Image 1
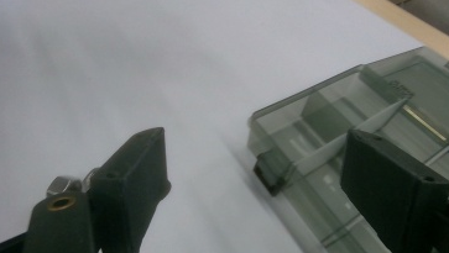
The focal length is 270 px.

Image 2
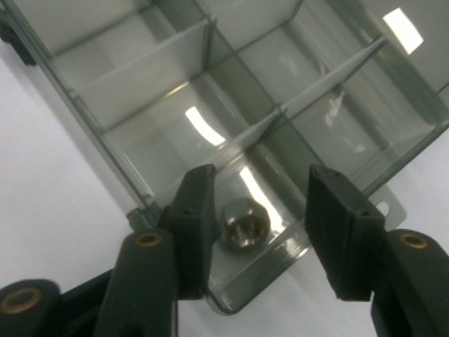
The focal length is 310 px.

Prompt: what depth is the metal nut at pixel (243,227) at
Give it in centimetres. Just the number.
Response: 14.3

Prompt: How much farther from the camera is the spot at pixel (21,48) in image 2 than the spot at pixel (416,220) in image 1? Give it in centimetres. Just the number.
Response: 7.1

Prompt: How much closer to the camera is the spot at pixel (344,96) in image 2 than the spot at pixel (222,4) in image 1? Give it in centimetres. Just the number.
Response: 19.2

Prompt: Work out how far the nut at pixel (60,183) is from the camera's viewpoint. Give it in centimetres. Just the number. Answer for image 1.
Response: 18.3

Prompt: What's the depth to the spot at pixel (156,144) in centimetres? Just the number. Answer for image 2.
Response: 15.3

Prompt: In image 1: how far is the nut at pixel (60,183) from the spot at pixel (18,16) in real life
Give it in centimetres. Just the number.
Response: 25.1

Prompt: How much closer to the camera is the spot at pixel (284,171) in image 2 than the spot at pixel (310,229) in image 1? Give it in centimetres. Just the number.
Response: 3.3

